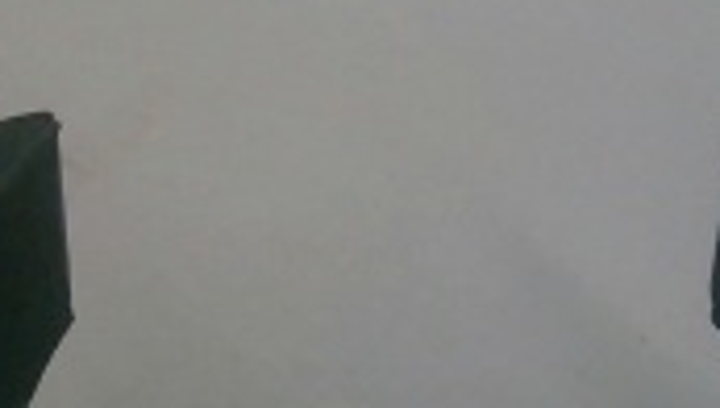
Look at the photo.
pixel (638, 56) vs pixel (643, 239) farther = Pixel (638, 56).
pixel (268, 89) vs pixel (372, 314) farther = Pixel (268, 89).
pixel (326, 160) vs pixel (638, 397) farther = Pixel (326, 160).
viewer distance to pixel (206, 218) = 183 millimetres.
